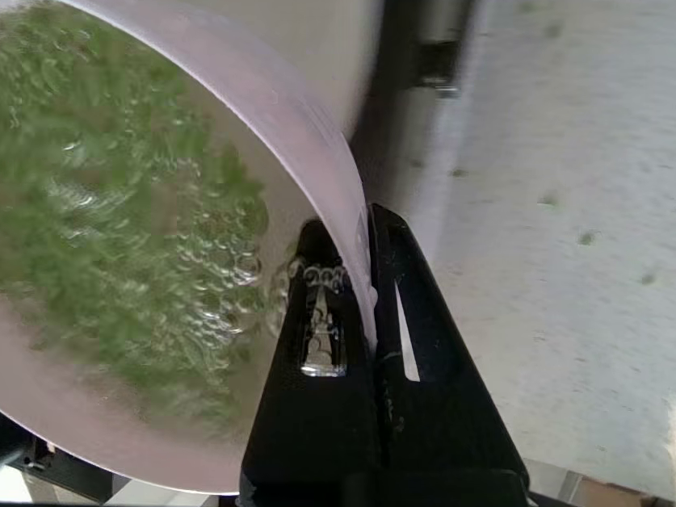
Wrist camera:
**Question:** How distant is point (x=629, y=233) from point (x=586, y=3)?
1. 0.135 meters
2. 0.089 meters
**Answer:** 1.

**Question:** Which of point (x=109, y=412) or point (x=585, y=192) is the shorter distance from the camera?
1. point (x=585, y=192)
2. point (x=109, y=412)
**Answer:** 2.

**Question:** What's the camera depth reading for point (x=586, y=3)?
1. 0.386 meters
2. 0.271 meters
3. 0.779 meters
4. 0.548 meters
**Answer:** 2.

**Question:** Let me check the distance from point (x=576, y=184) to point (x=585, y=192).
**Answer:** 0.007 meters

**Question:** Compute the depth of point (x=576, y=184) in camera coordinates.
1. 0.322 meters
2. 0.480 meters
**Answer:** 1.

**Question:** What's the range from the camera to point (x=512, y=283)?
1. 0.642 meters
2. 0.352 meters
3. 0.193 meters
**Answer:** 2.

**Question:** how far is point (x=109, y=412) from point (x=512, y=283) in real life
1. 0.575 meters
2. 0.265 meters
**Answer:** 2.

